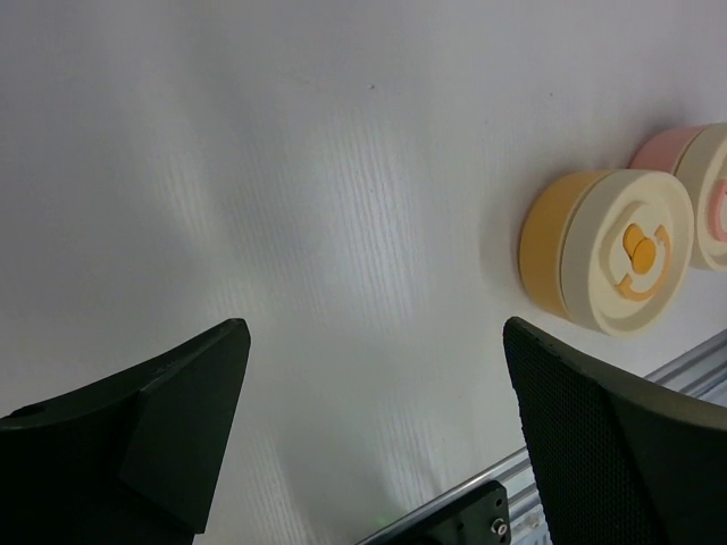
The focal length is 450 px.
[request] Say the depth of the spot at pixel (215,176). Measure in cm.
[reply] 22.3 cm.
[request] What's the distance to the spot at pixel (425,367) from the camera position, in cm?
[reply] 31.1 cm.
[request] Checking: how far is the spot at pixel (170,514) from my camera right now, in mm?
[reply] 96 mm.
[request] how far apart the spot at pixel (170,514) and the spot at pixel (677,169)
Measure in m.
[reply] 0.387 m.
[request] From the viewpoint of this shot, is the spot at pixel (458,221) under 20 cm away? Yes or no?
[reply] No.
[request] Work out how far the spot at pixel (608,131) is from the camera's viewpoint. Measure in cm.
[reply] 34.9 cm.
